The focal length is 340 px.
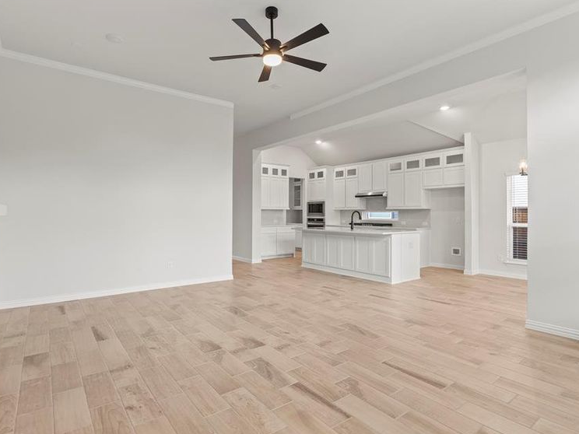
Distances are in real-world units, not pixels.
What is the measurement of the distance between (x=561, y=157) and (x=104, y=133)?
5.42 meters

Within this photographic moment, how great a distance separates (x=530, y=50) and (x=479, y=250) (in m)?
4.37

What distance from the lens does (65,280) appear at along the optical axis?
14.4ft

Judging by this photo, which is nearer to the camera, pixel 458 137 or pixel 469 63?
pixel 469 63

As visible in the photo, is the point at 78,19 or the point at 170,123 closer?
the point at 78,19

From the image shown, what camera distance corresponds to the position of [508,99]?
5.68 metres

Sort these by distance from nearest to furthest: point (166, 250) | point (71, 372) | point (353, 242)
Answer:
1. point (71, 372)
2. point (166, 250)
3. point (353, 242)

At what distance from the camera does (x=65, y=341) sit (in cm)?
302

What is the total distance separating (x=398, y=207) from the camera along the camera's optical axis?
26.9 feet

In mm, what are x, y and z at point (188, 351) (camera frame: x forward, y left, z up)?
(2824, 851, -1138)

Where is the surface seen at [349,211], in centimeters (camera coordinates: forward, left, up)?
(970, -167, 14)

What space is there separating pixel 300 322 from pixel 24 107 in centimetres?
427

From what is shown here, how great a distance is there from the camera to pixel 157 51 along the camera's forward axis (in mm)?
4082

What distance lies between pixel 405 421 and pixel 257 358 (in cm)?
120

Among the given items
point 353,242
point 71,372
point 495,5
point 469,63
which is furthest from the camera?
point 353,242

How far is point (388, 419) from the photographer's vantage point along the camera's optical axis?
6.31 ft

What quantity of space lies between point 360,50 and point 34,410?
446 cm

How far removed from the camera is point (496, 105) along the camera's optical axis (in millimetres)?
5897

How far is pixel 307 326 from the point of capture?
11.4ft

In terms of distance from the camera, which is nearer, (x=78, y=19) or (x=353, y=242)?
(x=78, y=19)

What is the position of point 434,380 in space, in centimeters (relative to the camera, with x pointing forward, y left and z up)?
(239, -100, -114)

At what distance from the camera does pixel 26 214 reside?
412 centimetres

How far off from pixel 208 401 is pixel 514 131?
6.77m
